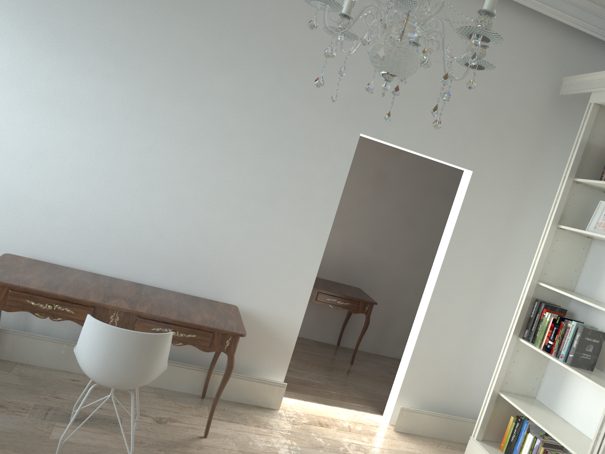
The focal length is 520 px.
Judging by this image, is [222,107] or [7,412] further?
[222,107]

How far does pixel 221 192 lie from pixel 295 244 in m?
0.61

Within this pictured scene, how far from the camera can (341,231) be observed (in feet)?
17.7

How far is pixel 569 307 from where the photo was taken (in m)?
3.69

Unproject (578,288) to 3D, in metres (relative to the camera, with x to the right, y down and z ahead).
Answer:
(1.93, 0.43, 3.66)

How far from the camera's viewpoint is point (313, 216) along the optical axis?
11.8 feet

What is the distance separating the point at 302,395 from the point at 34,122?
8.73 ft

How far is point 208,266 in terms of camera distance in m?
3.50

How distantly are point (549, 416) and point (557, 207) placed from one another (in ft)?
4.54

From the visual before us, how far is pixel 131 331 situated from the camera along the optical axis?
2.40 metres

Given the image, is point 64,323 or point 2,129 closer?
point 2,129

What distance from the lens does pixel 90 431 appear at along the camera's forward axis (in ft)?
9.10

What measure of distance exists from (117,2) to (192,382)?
7.99 feet

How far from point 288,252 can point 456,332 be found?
147 cm

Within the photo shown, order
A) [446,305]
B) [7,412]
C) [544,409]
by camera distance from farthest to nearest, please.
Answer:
[446,305] > [544,409] > [7,412]

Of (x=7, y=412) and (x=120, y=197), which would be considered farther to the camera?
(x=120, y=197)

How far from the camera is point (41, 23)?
3.05 metres

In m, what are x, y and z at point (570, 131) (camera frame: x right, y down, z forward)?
(2.01, -0.72, 3.93)

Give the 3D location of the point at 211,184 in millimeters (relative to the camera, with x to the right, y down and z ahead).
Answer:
(-591, -279, 3417)

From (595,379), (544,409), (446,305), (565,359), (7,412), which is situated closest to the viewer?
(7,412)

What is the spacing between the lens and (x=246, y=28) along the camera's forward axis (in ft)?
10.8

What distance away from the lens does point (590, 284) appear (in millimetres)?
3571

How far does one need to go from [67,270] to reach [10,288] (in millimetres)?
477
